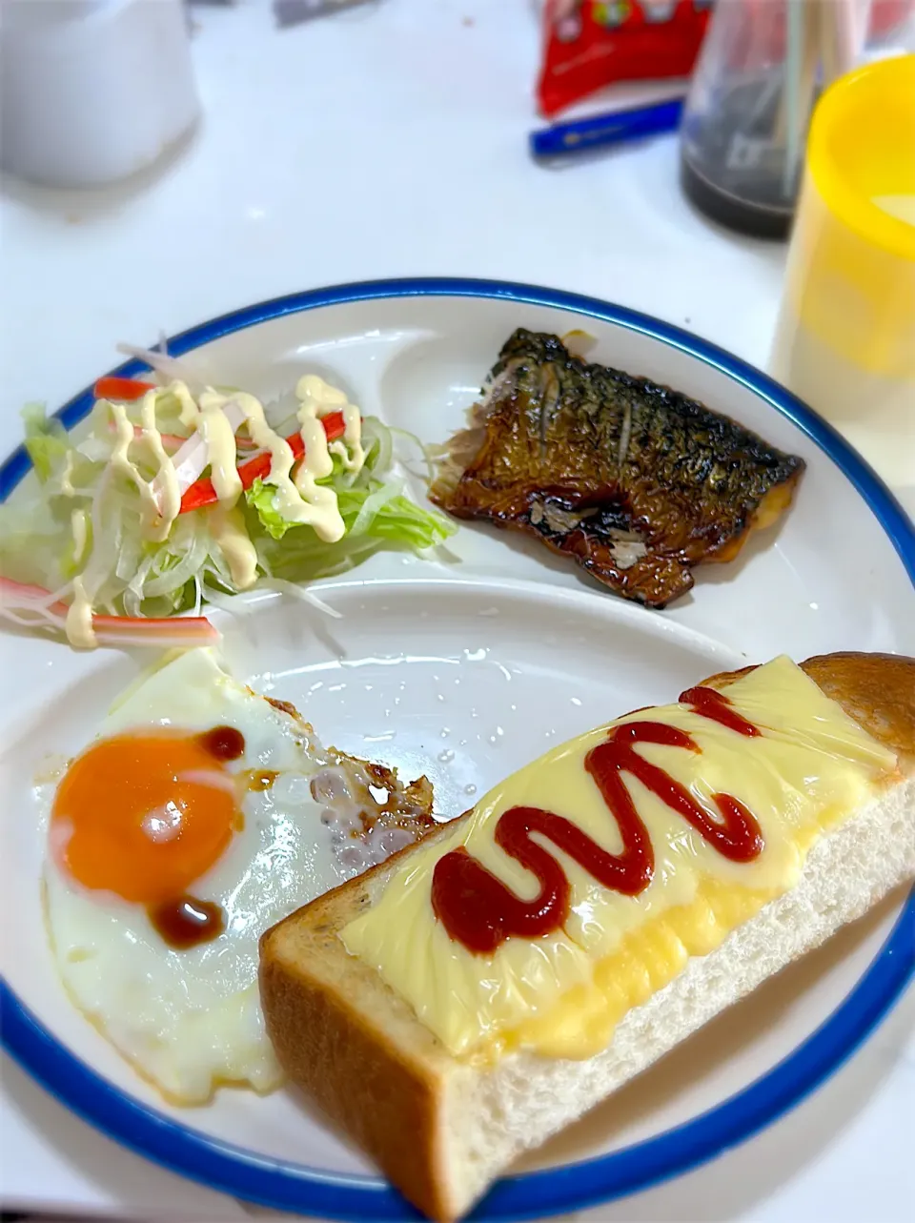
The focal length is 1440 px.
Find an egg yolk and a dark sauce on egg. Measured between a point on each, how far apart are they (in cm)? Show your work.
Egg yolk: pixel (142, 815), depth ≈ 34.8 cm
Dark sauce on egg: pixel (186, 921), depth ≈ 33.5 cm
Difference in the image plane ≈ 2.6 cm
Depth difference = 34.8 - 33.5 = 1.3 cm
Total distance = sqrt(difference in the image plane^2 + depth difference^2) = sqrt(2.6^2 + 1.3^2) = 2.9 cm
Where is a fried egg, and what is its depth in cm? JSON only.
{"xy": [194, 866], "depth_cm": 34.3}
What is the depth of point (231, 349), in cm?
41.0
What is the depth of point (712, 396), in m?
0.406
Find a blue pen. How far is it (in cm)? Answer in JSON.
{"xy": [607, 129], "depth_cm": 49.0}
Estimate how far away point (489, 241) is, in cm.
46.6
